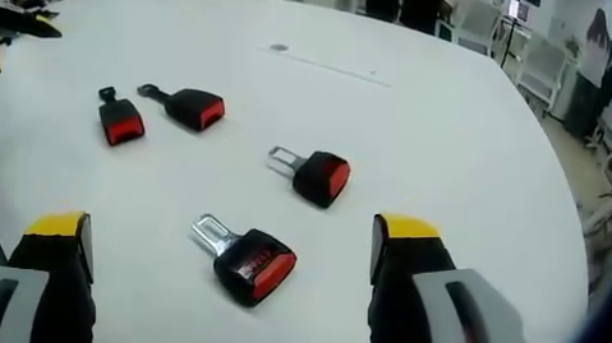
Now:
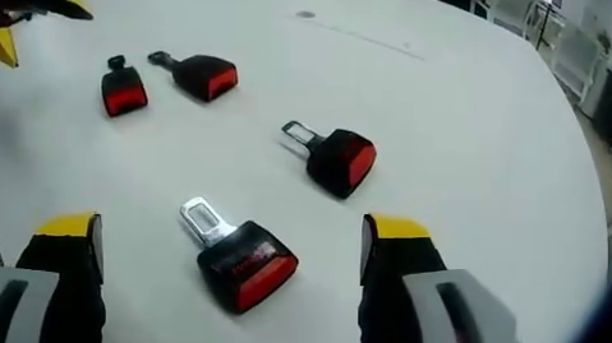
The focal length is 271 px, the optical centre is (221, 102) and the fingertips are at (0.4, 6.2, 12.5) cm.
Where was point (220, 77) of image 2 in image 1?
[210, 109]
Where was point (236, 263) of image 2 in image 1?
[248, 262]
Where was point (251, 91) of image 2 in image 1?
[237, 120]
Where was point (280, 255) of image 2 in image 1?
[283, 253]
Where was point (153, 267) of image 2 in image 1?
[173, 275]
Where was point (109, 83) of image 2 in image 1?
[106, 115]
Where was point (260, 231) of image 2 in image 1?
[264, 236]
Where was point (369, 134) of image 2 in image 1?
[343, 154]
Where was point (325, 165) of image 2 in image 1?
[308, 181]
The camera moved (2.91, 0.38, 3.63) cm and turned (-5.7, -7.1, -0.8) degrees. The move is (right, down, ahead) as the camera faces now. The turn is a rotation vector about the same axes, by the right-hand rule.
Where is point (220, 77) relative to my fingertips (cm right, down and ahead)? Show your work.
Same point in image 1: (210, 109)
Lens distortion: small
With the camera's turn undone = (210, 109) rotated by (5.7, 7.1, 0.8) degrees = (244, 82)
Parallax in x = 244 - 220 = 24 px
Pixels from centre = 244 - 221 = 23 px
Depth = (focal length × move right - pixels from centre × move ahead) / parallax = (271 × 2.91 - 23 × 3.63) / 24 = (788.61 - 83.49) / 24 = 705.12 / 24 = 29.4 cm
Right of the camera = (x - centre x) × depth / focal length = (220 - 221) × 29.4 / 271 = -0.1 cm
Down from the camera = (y - centre y) × depth / focal length = (77 - 102) × 29.4 / 271 = -2.7 cm
Offset = (right, down, depth) - fingertips = (-0.1, -2.7, 29.4) - (0.4, 6.2, 12.5) = (-0.5, -8.9, 16.9) cm
Would the fingertips close on that exact spot? no
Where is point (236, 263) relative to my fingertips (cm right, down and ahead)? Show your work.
Same point in image 1: (248, 262)
Lens distortion: large, but it mostly cancels out here
With the camera's turn undone = (248, 262) rotated by (5.7, 7.1, 0.8) degrees = (278, 231)
Parallax in x = 278 - 236 = 42 px
Pixels from centre = 278 - 221 = 57 px
Depth = (focal length × move right - pixels from centre × move ahead) / parallax = (271 × 2.91 - 57 × 3.63) / 42 = (788.61 - 206.91) / 42 = 581.7 / 42 = 13.9 cm
Right of the camera ≈ 0.8 cm
Down from the camera ≈ 9.5 cm
Offset = (right, down, depth) - fingertips = (0.8, 9.5, 13.9) - (0.4, 6.2, 12.5) = (0.4, 3.3, 1.4) cm
Would the fingertips close on that exact spot? no
